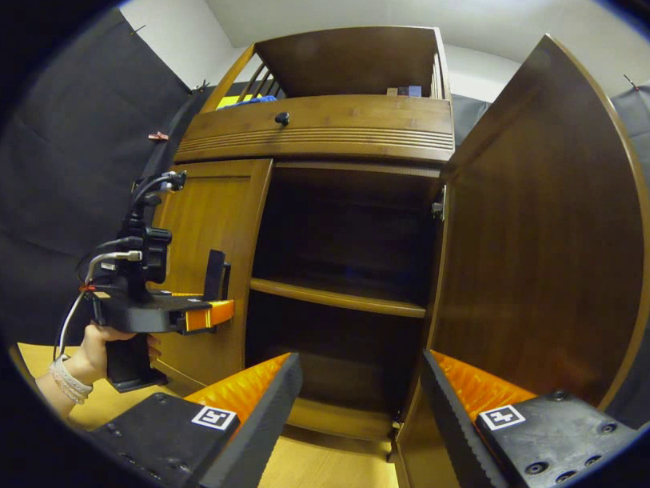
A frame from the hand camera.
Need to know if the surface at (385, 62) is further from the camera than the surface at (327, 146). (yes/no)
yes
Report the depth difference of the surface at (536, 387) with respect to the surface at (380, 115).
-290 millimetres
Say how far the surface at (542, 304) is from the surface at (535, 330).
16 millimetres
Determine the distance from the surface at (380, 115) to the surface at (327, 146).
107 millimetres
